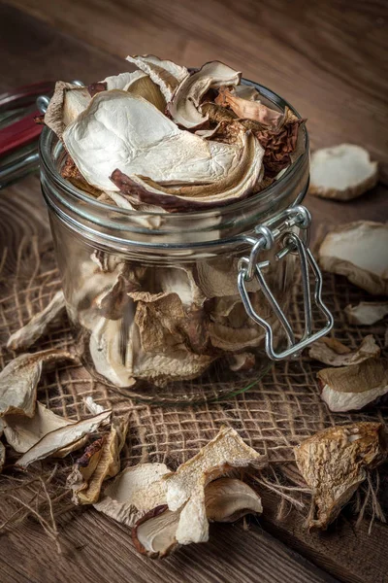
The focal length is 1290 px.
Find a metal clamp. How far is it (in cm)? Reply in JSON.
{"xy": [306, 261], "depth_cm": 50.4}
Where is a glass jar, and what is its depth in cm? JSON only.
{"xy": [182, 283], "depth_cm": 50.2}
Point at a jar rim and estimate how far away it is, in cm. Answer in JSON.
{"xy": [198, 214], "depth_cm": 47.0}
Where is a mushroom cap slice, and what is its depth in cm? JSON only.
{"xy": [143, 145], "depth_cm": 48.9}
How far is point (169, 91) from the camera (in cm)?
51.2
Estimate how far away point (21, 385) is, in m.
0.54
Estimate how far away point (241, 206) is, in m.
0.48
